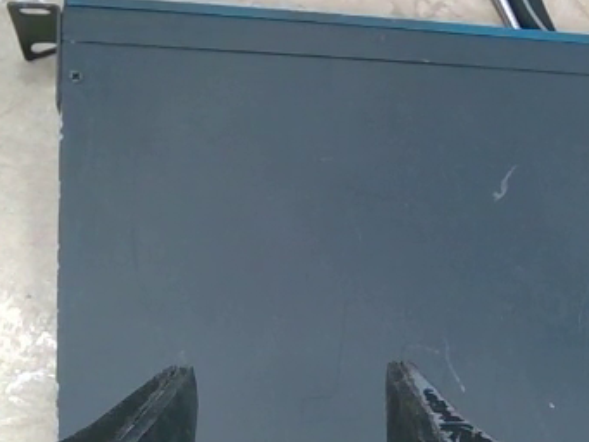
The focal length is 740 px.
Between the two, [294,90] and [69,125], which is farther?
[294,90]

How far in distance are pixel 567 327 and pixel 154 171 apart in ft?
0.61

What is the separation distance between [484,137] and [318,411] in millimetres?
140

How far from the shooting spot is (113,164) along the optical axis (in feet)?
0.96

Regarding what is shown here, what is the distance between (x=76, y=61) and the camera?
0.30 meters

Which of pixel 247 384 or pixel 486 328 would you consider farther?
pixel 486 328

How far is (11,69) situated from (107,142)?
2.96 inches

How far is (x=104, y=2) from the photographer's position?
0.30m

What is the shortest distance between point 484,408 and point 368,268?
75 millimetres

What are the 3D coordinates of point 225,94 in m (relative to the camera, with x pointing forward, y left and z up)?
(0.307, 0.028, 0.051)

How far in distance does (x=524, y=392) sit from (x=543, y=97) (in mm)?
134

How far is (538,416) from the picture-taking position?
12.00 inches

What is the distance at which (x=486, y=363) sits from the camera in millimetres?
305

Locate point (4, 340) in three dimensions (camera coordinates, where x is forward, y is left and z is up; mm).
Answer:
(309, 119, -50)

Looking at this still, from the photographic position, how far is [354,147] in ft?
1.03

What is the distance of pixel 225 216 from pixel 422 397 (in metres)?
0.19

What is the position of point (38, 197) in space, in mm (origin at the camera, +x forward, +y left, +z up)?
(324, 109, 10)

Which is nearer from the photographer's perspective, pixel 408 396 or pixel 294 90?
pixel 408 396

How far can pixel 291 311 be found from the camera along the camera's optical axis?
0.963ft

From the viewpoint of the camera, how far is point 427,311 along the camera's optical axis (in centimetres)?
30.5

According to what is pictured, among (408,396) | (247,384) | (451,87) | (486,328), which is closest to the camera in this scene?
(408,396)

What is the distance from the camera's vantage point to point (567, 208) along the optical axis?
328mm

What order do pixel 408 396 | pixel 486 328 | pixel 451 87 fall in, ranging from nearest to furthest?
pixel 408 396 < pixel 486 328 < pixel 451 87
